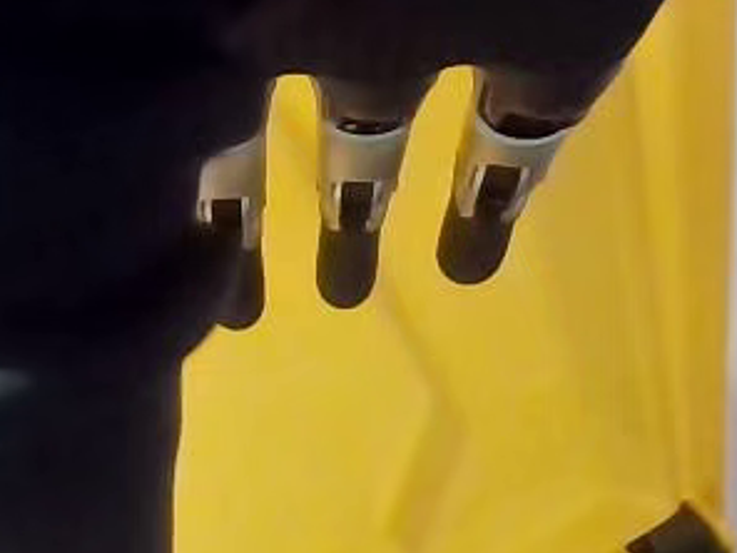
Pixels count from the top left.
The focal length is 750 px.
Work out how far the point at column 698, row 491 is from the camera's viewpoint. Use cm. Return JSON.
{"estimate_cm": 33.4}
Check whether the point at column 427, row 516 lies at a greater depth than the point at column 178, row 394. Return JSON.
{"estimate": true}
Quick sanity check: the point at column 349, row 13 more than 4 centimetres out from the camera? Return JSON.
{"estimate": true}
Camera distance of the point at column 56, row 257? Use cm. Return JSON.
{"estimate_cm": 4.8}
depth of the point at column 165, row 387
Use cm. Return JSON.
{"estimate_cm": 5.8}
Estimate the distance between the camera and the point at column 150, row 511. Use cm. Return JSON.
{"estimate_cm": 5.7}
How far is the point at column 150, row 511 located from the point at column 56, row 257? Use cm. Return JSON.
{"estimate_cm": 2.2}
